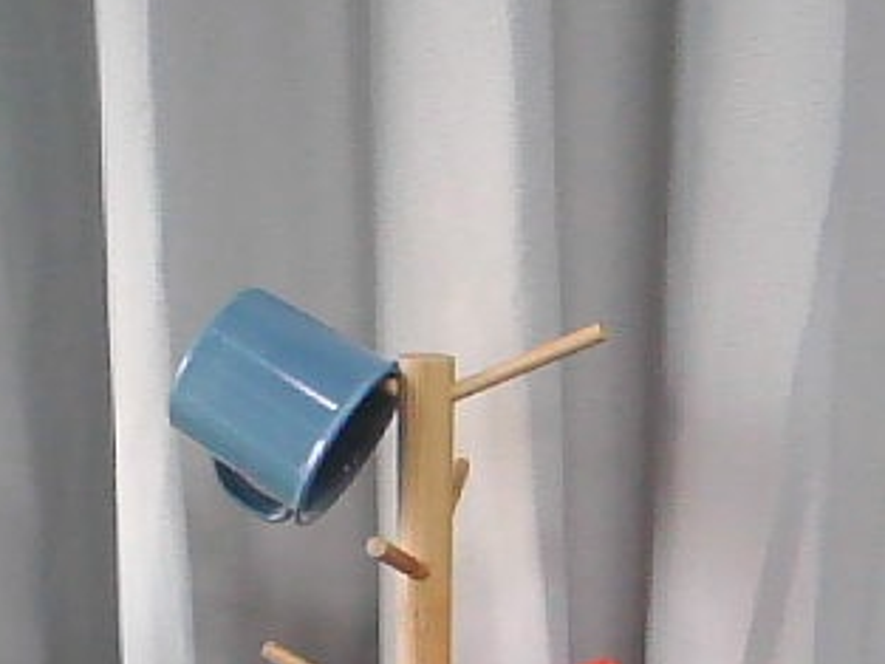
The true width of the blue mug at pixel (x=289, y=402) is 3 in.
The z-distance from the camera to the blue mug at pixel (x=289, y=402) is 21 in.
